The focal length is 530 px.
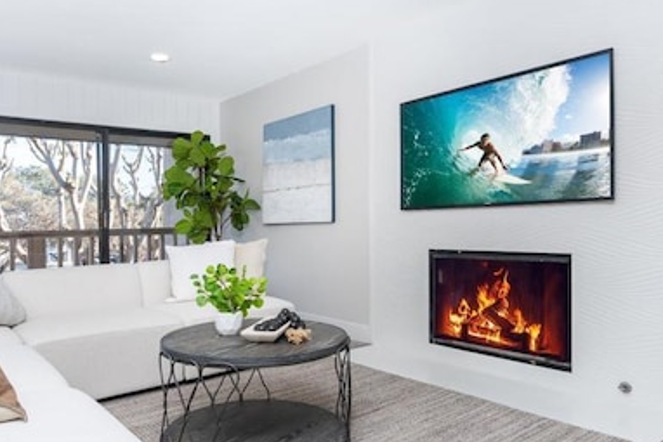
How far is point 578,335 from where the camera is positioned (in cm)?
290

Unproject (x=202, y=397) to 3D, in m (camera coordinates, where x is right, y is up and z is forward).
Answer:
(-0.73, -0.98, 2.91)

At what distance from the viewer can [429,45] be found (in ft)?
11.8

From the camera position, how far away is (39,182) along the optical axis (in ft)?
15.7

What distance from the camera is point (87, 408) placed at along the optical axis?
158 centimetres

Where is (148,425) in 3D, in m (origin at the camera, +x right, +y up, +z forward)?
(-0.90, -1.00, 2.51)

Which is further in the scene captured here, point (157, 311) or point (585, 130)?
point (157, 311)

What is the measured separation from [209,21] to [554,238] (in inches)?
99.7

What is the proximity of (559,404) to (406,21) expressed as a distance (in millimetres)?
2515

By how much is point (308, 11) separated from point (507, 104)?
138 cm

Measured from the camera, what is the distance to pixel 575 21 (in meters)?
2.93

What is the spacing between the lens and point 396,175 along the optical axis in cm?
379

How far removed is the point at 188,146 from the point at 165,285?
188cm

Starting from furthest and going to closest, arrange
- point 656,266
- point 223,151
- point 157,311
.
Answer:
point 223,151
point 157,311
point 656,266

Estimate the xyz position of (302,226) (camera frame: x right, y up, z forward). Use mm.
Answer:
(-276, -46, 4819)

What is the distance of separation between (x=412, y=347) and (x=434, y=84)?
68.4 inches

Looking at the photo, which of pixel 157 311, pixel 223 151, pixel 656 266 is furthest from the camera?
pixel 223 151

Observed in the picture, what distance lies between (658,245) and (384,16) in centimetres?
209

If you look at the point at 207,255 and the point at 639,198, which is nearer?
the point at 639,198

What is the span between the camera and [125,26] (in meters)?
3.56

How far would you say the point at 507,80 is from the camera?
3133mm

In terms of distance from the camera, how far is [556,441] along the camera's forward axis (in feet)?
7.97
